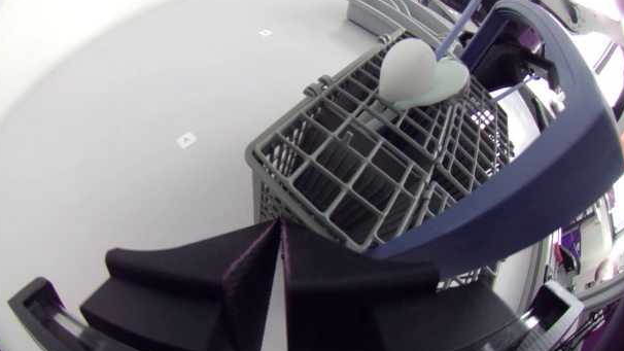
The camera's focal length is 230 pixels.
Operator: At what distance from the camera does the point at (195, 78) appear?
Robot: Roughly 25.2 cm
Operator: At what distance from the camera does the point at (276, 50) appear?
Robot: Roughly 30.8 cm
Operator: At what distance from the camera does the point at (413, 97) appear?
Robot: Roughly 13.5 cm
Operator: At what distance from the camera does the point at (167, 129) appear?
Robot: Roughly 21.4 cm
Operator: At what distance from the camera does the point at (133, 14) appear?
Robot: Roughly 29.8 cm
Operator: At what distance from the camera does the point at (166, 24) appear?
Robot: Roughly 29.7 cm
